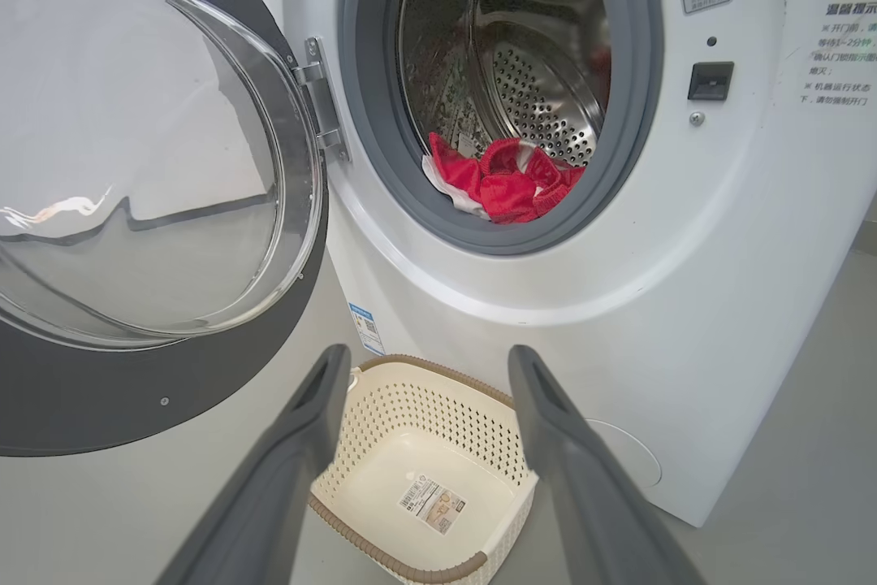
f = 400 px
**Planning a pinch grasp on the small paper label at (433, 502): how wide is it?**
About 4.7cm, judging by the image.

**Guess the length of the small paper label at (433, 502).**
It's about 7.0cm long.

